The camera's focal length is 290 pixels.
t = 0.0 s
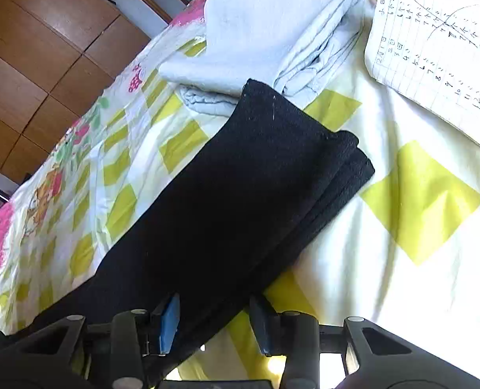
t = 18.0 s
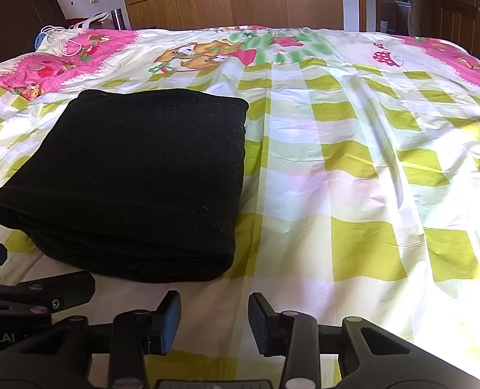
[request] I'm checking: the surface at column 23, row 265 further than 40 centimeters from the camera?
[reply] No.
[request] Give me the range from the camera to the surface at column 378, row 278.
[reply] 17.1 centimeters.
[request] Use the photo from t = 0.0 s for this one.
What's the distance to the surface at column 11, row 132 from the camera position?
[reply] 182.0 centimeters.
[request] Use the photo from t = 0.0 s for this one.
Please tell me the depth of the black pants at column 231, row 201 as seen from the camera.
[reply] 20.4 centimeters.
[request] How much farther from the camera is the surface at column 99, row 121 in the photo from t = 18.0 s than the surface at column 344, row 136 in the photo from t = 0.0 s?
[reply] 9.1 centimeters.
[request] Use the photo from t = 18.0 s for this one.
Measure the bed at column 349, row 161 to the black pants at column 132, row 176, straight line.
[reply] 19.3 centimeters.
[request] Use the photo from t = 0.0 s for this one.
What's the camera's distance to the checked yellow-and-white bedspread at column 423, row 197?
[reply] 13.0 centimeters.
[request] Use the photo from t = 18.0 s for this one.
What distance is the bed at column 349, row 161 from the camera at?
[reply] 26.7 centimeters.
